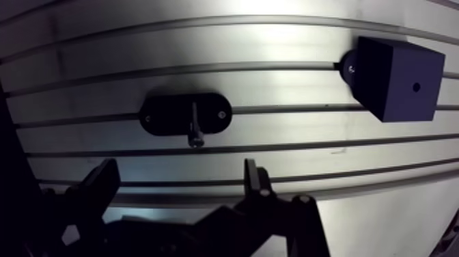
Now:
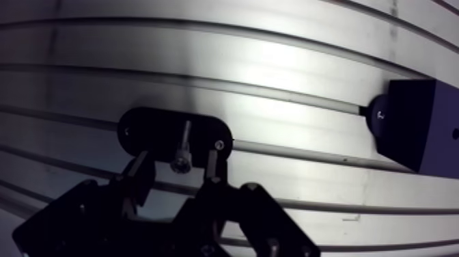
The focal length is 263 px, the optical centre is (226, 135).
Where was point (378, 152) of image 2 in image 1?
[353, 97]
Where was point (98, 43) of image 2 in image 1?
[102, 54]
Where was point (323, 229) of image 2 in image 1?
[316, 162]
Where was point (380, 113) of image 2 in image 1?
[351, 67]
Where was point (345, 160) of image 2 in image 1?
[326, 105]
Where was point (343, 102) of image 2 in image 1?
[318, 61]
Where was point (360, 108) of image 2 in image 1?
[334, 63]
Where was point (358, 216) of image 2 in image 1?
[345, 149]
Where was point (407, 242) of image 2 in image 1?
[393, 165]
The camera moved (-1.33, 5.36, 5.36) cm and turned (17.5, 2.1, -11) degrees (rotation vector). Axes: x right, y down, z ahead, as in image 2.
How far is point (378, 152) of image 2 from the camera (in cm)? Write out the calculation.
In image 1: (353, 97)
Lens distortion: too large to triangulate
Depth ≈ 22.8 cm
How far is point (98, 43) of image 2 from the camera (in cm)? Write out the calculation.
In image 1: (102, 54)
Lens distortion: too large to triangulate
Depth ≈ 21.7 cm
